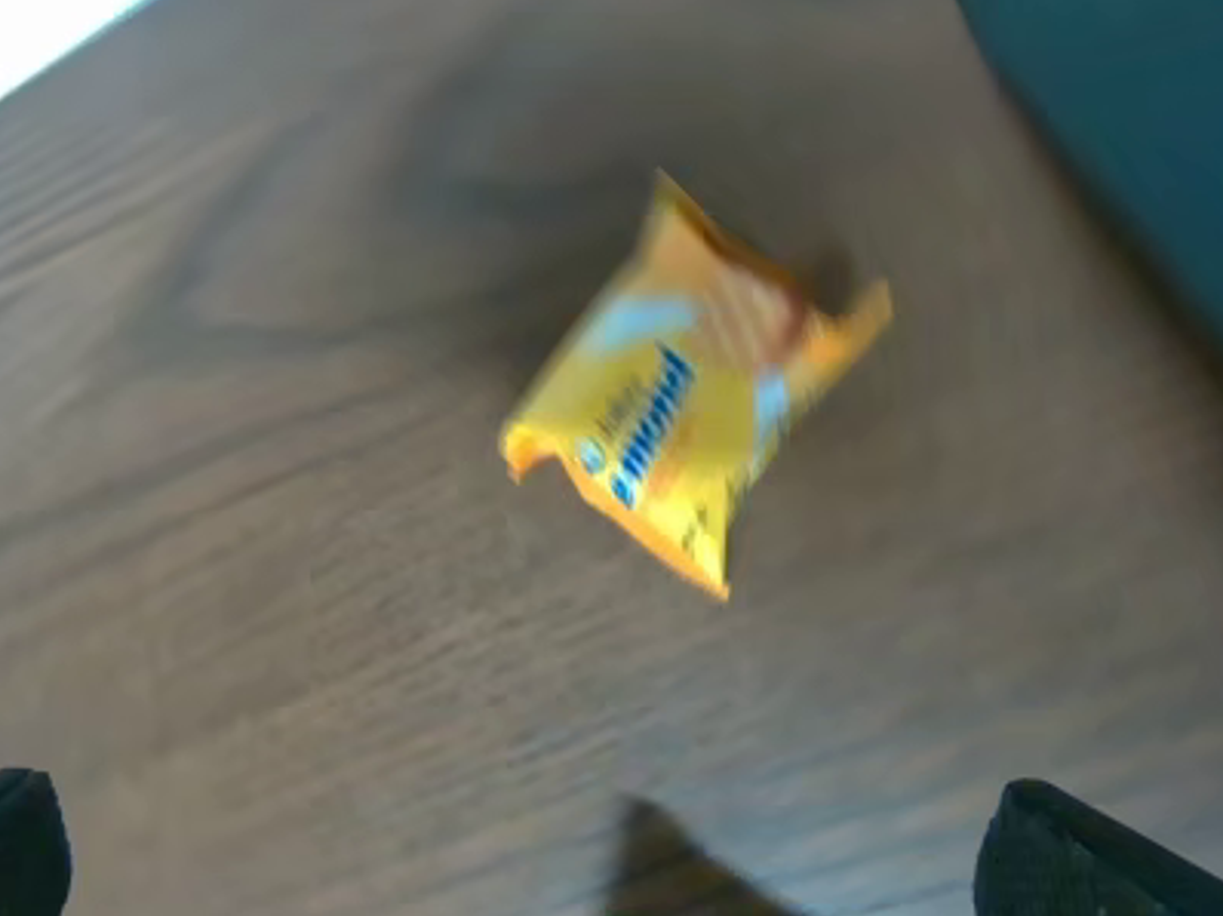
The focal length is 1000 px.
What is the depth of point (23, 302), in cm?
29.9
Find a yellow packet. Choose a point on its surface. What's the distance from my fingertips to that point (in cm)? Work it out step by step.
Where the fingertips would meet: at (505, 828), depth ~ 9.5 cm
Yellow packet: at (702, 355), depth ~ 21.0 cm
Ahead = object depth - fingertip depth = 21.0 - 9.5 = 11.5 cm
Right of the fingertips ~ 4.0 cm
Down from the fingertips ~ -5.9 cm
Straight-line distance = sqrt(ahead**2 + right**2 + down**2) = sqrt(11.5**2 + 4.0**2 + (-5.9)**2) = 13.5 cm
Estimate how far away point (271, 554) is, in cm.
26.5
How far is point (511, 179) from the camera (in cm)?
25.8
